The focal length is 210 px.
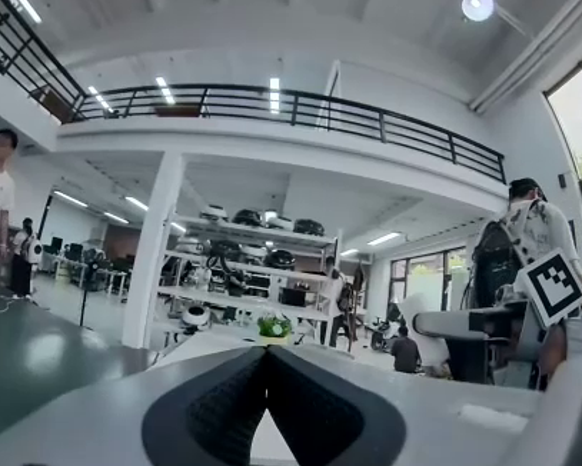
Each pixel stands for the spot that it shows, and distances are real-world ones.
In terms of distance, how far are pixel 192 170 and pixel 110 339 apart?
2830mm

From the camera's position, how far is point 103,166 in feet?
10.457

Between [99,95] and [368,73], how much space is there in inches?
192.50

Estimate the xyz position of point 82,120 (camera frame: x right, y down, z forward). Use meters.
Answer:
(-3.605, -2.024, 2.550)

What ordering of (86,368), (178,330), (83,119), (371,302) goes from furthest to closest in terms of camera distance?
1. (371,302)
2. (83,119)
3. (178,330)
4. (86,368)

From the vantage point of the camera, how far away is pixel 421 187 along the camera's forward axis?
2.526 meters

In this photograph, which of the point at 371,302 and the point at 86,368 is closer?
the point at 86,368

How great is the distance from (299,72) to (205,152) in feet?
13.744

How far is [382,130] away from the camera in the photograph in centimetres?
283.8

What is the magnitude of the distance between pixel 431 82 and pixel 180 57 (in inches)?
229.33

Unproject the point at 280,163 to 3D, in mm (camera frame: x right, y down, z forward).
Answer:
(-106, -788, 2386)

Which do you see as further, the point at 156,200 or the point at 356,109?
the point at 356,109

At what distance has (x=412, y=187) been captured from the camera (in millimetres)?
2502

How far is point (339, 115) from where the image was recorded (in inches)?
115.81

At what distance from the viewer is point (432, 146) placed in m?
2.988

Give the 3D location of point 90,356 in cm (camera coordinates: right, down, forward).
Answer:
(-185.2, 117.9, 136.6)

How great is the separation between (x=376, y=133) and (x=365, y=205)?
125.1 cm

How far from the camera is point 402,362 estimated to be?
300.2cm

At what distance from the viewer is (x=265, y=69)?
15.588 feet

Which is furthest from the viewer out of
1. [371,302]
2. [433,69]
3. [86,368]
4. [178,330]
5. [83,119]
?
[371,302]

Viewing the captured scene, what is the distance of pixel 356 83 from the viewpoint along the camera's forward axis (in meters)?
3.377

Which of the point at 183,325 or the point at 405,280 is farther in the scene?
the point at 405,280

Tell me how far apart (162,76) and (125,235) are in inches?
189.24
